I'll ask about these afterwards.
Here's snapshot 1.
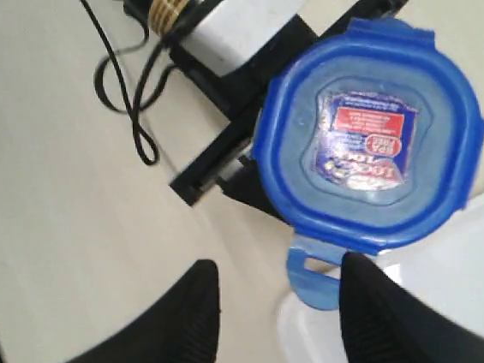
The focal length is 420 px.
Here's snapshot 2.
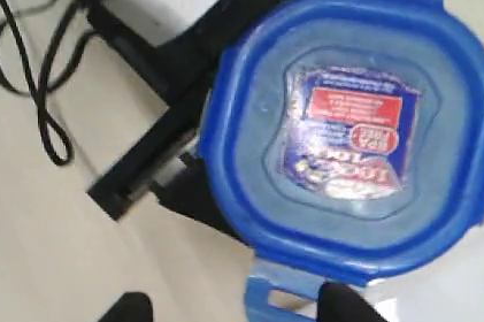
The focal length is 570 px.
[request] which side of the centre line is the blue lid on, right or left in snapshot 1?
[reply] right
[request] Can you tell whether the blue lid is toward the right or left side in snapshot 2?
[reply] right
